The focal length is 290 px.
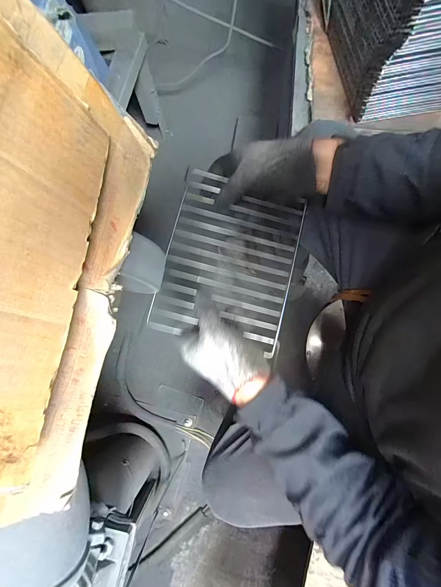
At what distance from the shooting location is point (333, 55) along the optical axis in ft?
1.942

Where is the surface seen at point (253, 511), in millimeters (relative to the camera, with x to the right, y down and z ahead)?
(49, 327, 434)

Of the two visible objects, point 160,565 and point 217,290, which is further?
point 160,565

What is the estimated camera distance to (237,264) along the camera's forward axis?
1.406ft

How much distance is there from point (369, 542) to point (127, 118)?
475 millimetres

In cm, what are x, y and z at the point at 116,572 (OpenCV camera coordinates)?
(-14.4, 38.7, 40.1)

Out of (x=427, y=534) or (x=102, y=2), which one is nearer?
(x=427, y=534)

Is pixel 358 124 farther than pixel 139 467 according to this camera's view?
No

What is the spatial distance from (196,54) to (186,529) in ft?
5.472

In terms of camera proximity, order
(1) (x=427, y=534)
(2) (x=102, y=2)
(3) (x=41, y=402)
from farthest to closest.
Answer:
(2) (x=102, y=2)
(1) (x=427, y=534)
(3) (x=41, y=402)

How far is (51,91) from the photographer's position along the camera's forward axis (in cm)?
21.2

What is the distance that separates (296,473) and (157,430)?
0.655 meters

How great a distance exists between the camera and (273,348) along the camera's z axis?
0.409m

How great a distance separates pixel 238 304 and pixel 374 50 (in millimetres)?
467

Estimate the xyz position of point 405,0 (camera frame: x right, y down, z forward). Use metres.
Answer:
(0.249, -0.394, 0.389)

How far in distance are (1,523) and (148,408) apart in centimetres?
71.2

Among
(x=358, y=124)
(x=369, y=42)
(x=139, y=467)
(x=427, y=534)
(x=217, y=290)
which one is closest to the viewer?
(x=427, y=534)

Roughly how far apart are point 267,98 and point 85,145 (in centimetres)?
102.0

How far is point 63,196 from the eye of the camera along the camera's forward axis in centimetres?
21.5

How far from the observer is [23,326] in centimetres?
18.6

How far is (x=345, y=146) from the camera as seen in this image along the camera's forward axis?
1.222ft

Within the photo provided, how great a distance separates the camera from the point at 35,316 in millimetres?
193

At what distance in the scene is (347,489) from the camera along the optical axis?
29.7 centimetres
